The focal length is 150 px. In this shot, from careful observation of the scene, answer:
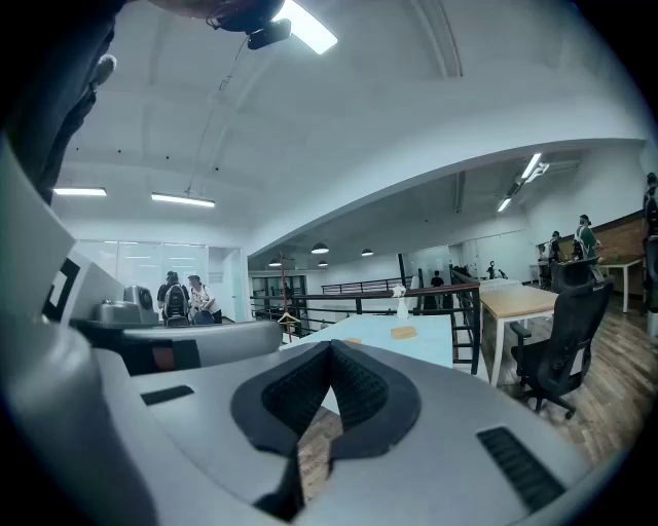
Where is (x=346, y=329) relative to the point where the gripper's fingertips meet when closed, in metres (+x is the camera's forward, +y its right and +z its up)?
(1.166, 0.143, -0.503)

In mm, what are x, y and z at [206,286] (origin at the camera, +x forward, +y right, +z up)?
(2836, -2718, -471)

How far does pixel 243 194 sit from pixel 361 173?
3.249 meters

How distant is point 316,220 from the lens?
7.749 feet

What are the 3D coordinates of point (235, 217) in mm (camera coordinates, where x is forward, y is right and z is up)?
(3853, -2658, 1321)

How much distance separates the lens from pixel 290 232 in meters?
2.776

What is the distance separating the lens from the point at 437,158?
1212mm

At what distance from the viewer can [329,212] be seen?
2143 millimetres

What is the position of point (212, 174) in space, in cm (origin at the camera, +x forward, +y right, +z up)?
(258.9, -256.1, 195.2)

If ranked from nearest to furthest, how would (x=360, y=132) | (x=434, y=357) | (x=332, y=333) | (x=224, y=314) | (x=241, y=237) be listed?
(x=434, y=357), (x=332, y=333), (x=360, y=132), (x=241, y=237), (x=224, y=314)

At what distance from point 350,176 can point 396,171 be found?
0.647 m

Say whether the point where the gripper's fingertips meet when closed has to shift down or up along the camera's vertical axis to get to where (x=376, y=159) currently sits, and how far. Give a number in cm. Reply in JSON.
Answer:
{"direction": "up", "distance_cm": 135.2}

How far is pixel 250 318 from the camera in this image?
3.829m

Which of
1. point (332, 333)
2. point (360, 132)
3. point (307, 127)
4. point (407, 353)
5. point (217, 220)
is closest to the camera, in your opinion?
point (407, 353)

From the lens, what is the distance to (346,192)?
195.6 centimetres

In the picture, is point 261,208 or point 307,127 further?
point 261,208

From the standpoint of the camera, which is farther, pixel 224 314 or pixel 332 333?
pixel 224 314

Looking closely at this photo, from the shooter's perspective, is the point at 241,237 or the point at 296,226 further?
the point at 241,237

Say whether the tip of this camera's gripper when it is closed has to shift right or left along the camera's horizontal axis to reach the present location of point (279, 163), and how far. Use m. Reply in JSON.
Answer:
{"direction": "left", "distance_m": 1.086}

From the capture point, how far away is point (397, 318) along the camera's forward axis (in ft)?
4.382

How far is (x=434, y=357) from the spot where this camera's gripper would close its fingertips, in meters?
0.818

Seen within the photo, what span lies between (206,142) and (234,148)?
1.787 ft

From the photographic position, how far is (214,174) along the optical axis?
8.587 ft

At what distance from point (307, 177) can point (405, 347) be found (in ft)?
9.133

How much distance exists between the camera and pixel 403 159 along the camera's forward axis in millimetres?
1457

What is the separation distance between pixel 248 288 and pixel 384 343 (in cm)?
402.4

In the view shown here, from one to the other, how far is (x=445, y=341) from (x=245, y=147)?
12.455 ft
